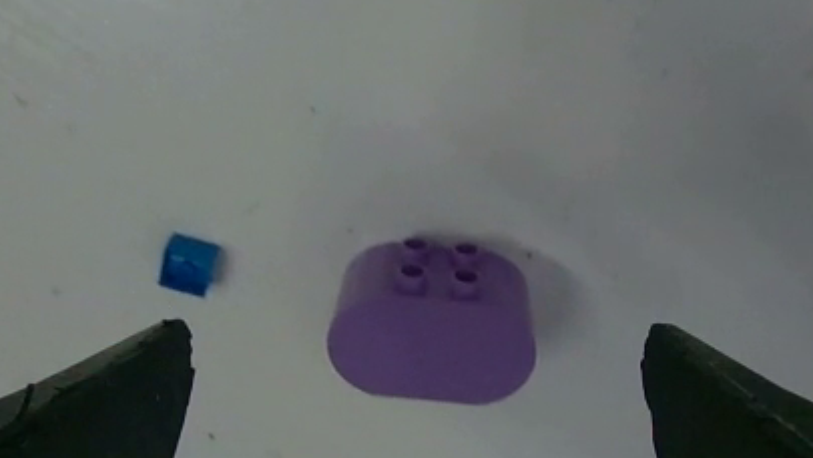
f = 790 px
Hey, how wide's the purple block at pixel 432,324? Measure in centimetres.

5.7 cm

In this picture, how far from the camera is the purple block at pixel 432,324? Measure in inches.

9.2 in

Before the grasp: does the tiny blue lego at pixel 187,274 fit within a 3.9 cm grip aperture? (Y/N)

Y

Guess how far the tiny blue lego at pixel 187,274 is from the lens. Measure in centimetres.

25.6 cm

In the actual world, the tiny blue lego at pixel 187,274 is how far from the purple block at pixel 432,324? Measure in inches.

3.3 in

